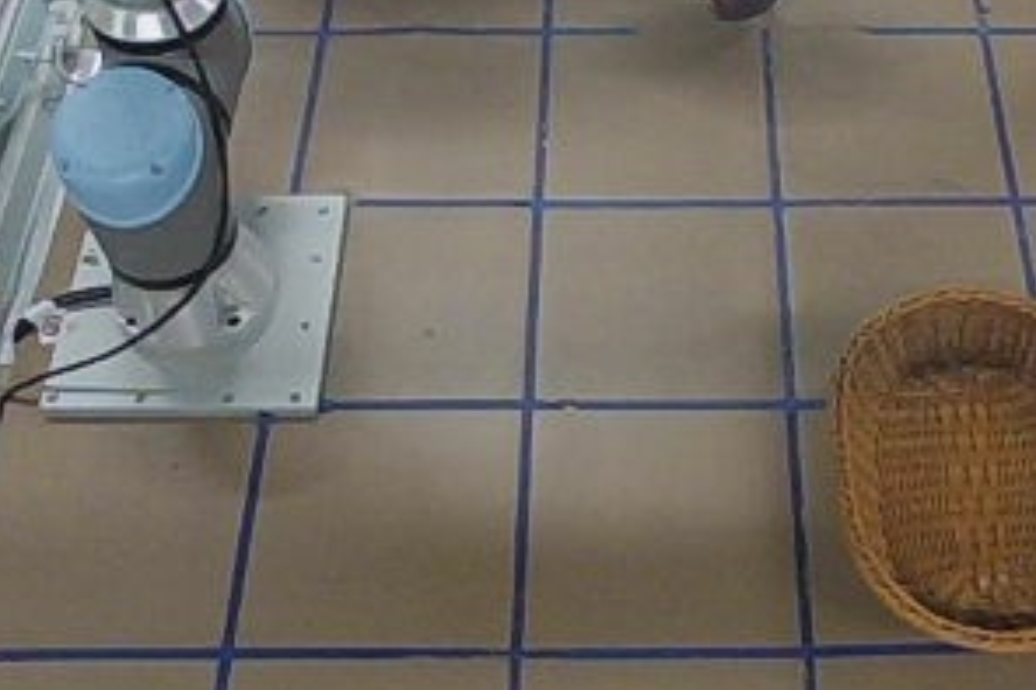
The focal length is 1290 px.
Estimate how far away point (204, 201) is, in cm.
107.6
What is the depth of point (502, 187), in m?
1.309
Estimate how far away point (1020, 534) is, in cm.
109.2
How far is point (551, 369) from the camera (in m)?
1.200
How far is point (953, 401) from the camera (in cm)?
115.6
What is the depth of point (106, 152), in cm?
102.1
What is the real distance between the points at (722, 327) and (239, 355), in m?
0.450
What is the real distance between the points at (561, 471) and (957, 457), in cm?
34.8
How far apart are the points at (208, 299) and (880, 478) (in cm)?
61.5
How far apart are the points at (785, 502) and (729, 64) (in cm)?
53.7
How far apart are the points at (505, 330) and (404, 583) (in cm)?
27.1
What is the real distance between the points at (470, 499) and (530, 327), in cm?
18.9
